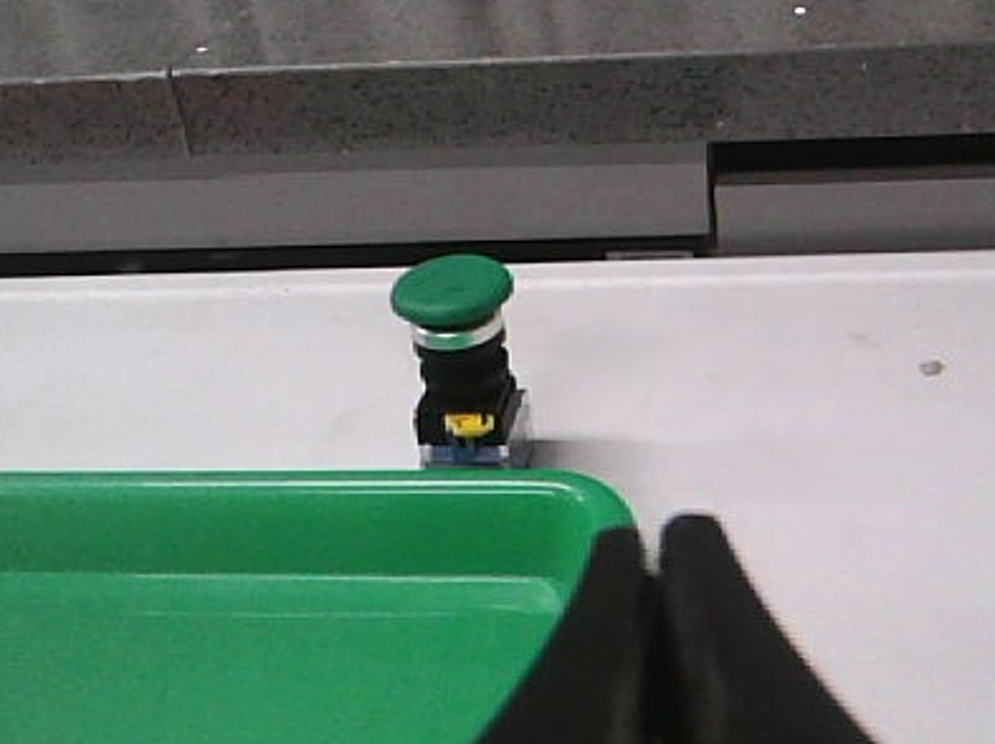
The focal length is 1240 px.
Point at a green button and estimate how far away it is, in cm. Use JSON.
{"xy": [454, 292], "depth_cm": 38.4}
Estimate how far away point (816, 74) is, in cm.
50.1
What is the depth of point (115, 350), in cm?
52.4
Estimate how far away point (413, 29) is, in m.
0.560
